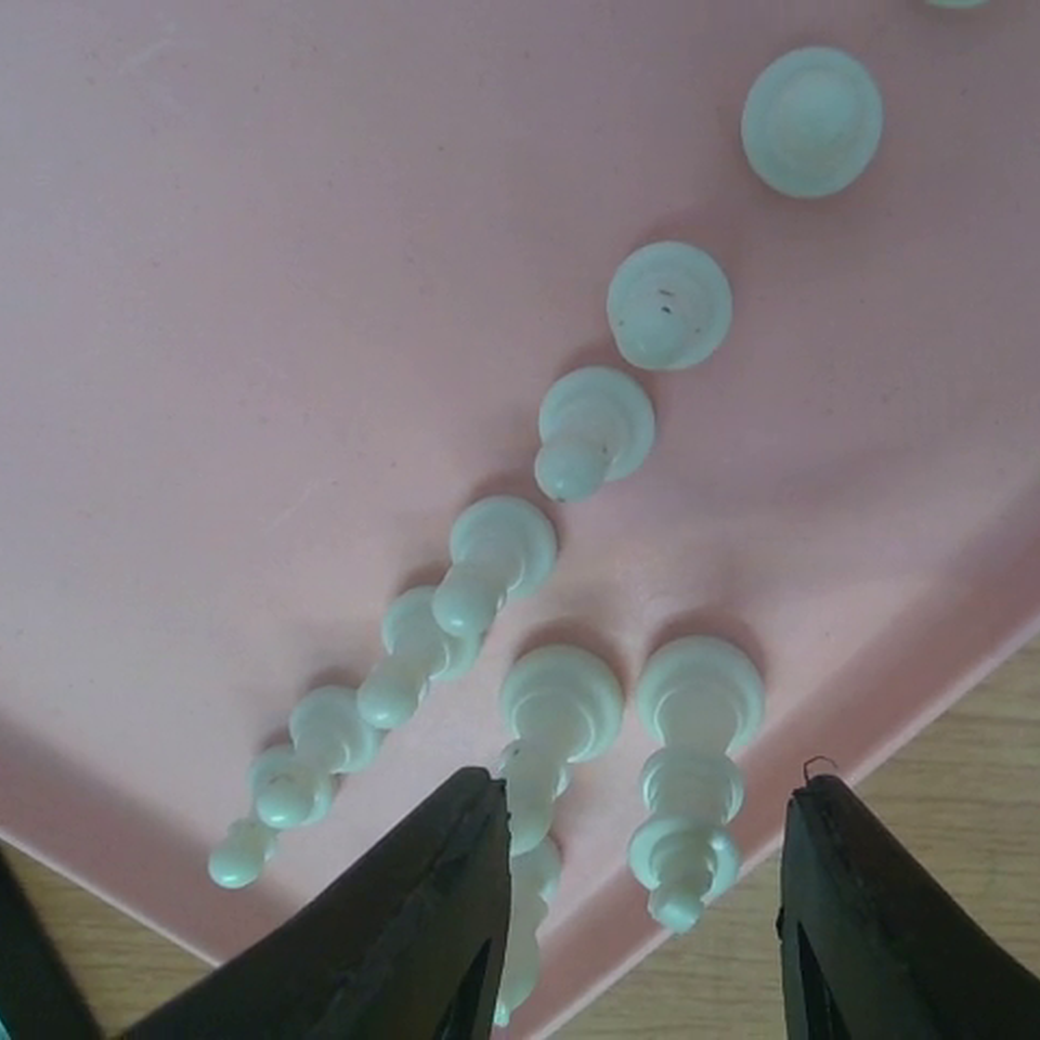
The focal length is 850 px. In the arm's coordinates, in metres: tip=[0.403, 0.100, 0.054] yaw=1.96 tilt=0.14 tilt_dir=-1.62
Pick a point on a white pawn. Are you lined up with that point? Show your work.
White pawn: at (698, 698)
Going straight down, the gripper lands at: (688, 649)
Offset right in the picture ≈ 0.001 m
Offset up in the picture ≈ -0.007 m
Picture right, in the arm's axes = (cos(yaw), sin(yaw)) = (cos(1.96), sin(1.96)) = (-0.379, 0.925)
Picture up, in the arm's axes = (-sin(yaw), cos(yaw)) = (-0.925, -0.379)
Move = offset right · picture right + offset up · picture up = 0.001 · (-0.379, 0.925) + (-0.007) · (-0.925, -0.379) = (0.006, 0.004) m
Target = tip + move = (0.403, 0.100) + (0.006, 0.004) = (0.409, 0.104) m
Length of the move = √(0.006² + 0.004²) = 0.007 m
Lined up (within 0.02 m)? 0.007 < 0.02, so yes
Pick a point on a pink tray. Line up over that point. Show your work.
Pink tray: at (284, 258)
Going straight down, the gripper lands at: (688, 649)
Offset right in the picture ≈ -0.057 m
Offset up in the picture ≈ 0.057 m
Picture right, in the arm's axes = (cos(yaw), sin(yaw)) = (cos(1.96), sin(1.96)) = (-0.379, 0.925)
Picture up, in the arm's axes = (-sin(yaw), cos(yaw)) = (-0.925, -0.379)
Move = offset right · picture right + offset up · picture up = -0.057 · (-0.379, 0.925) + 0.057 · (-0.925, -0.379) = (-0.031, -0.074) m
Target = tip + move = (0.403, 0.100) + (-0.031, -0.074) = (0.372, 0.026) m
Length of the move = √((-0.031)² + (-0.074)²) = 0.080 m
Already lined up (within 0.02 m)? 0.080 ≥ 0.02, so no
